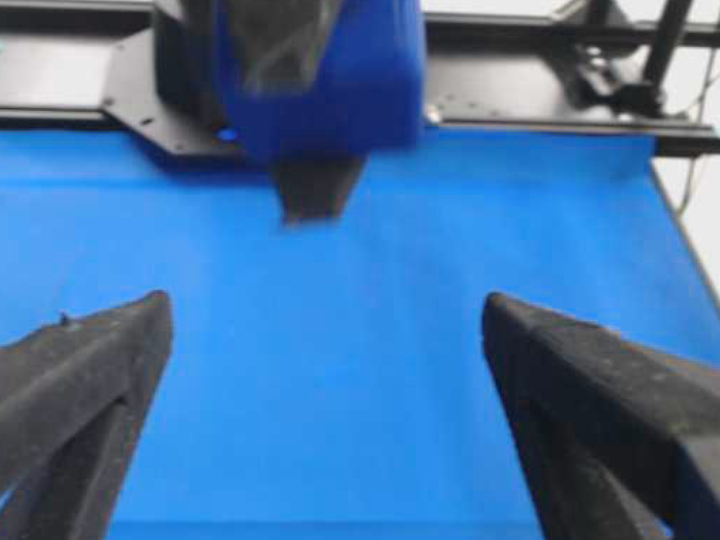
Query: Guess how far the spot at pixel (188, 371) is from the lens.
a. 51.3 cm b. 522.5 cm c. 111.2 cm d. 241.1 cm
Result: a.
Query: From where this photo was taken, how far away is the blue cloth seen at (325, 414)?
a. 89.4 cm b. 159.0 cm c. 50.2 cm
Result: c.
Query: camera to the spot at pixel (78, 34) distance pls
a. 76.0 cm b. 109.5 cm c. 52.8 cm
Result: a.
Query: what is distance of the spot at pixel (220, 496) to the camera
a. 145.6 cm b. 45.9 cm c. 81.7 cm
Result: b.
Query: Is the spot at pixel (379, 203) less than 140 cm from the camera?
a. No b. Yes
Result: b.
Query: Who's farther from the camera here, the spot at pixel (281, 445) or the spot at pixel (141, 179)?
a. the spot at pixel (141, 179) b. the spot at pixel (281, 445)
Result: a.
Query: Say the depth of the spot at pixel (337, 331).
a. 8.8 cm b. 16.2 cm c. 29.8 cm d. 54.6 cm
Result: d.
